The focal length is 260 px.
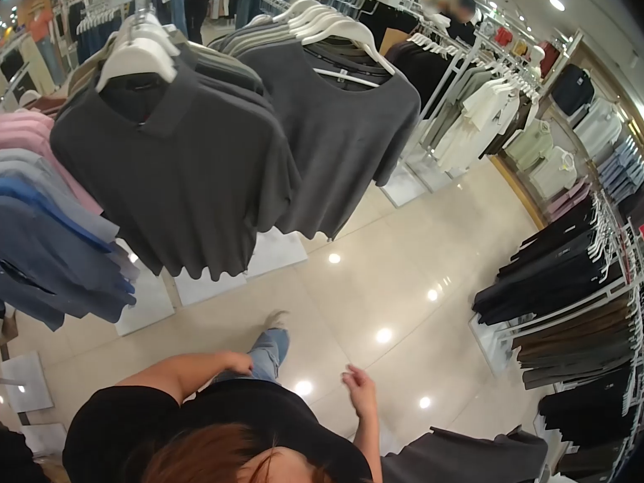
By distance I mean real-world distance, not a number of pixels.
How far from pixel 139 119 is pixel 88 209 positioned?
27.2 centimetres

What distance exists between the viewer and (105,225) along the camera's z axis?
42.8 centimetres

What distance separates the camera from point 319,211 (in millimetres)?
922

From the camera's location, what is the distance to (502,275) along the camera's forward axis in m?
1.785

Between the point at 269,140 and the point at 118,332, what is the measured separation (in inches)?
57.15

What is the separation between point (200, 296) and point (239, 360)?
3.112 ft

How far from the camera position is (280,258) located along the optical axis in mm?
1500

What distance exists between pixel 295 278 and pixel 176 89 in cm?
132.5

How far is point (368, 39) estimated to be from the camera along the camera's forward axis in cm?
38.9

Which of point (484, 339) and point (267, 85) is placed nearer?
point (267, 85)

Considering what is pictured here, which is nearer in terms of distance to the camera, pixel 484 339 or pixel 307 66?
pixel 307 66

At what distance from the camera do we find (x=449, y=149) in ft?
4.403

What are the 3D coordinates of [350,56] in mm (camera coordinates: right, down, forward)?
(74, -427, 480)

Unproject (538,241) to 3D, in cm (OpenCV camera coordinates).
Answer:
(224.9, 1.4, 193.3)

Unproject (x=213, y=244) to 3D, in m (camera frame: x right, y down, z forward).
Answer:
(-0.290, 0.009, 0.645)

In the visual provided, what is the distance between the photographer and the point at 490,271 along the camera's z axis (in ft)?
6.324

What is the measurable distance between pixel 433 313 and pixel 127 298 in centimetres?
178.0

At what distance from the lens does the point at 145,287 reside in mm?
1034

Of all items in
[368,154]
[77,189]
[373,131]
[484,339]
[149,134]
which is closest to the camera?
[149,134]

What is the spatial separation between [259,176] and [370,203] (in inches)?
62.08

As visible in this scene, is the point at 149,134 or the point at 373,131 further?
the point at 373,131

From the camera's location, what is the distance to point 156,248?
62.3cm

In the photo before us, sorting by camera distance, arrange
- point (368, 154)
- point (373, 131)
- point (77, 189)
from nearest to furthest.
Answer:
point (77, 189) → point (373, 131) → point (368, 154)
